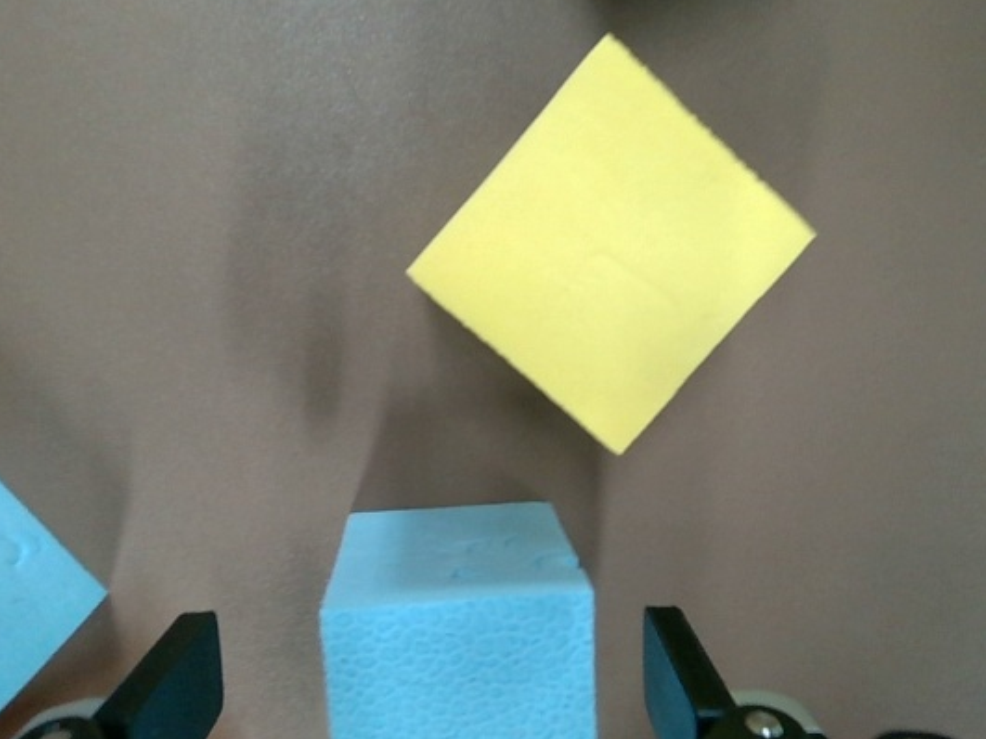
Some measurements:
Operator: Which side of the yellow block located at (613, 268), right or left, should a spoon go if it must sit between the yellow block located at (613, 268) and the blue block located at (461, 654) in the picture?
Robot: Left.
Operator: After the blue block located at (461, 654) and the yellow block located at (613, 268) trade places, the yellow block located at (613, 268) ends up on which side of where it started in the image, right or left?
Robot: Left.
